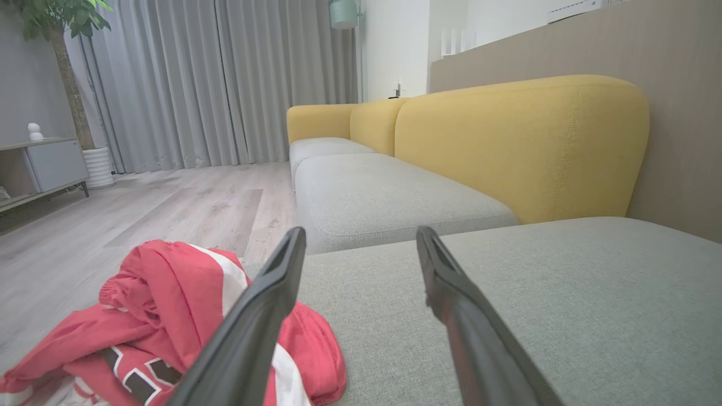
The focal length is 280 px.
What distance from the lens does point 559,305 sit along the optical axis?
300 mm

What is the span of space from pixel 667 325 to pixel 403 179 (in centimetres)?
72.8

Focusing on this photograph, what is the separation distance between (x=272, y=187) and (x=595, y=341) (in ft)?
7.707

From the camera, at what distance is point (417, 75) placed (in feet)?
6.439

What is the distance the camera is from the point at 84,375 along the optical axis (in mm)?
191

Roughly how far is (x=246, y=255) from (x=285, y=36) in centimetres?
302.0

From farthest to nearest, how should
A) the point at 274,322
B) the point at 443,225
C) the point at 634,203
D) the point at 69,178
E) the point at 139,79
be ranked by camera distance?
1. the point at 139,79
2. the point at 69,178
3. the point at 634,203
4. the point at 443,225
5. the point at 274,322

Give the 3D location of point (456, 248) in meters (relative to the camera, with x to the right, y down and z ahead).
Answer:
(0.152, 0.054, 0.446)

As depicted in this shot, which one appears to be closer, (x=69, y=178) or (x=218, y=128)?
(x=69, y=178)

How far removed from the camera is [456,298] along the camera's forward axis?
7.6 centimetres

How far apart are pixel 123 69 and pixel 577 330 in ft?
13.791

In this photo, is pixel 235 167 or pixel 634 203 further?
pixel 235 167

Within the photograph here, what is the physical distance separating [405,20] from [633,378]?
240.8 centimetres

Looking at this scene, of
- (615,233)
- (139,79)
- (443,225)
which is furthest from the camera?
(139,79)

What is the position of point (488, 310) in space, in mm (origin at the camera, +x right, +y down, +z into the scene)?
(32, 24, 70)

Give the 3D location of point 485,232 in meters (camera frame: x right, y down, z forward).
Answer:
(0.231, 0.031, 0.516)

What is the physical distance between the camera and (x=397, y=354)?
25.1 cm

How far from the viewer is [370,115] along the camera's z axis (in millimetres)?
2047

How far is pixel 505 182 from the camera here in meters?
0.828

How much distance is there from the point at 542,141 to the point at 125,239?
6.280 ft

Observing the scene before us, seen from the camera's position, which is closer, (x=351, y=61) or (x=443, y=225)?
(x=443, y=225)

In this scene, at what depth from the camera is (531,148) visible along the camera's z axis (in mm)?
734

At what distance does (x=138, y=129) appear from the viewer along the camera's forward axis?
3.079 m
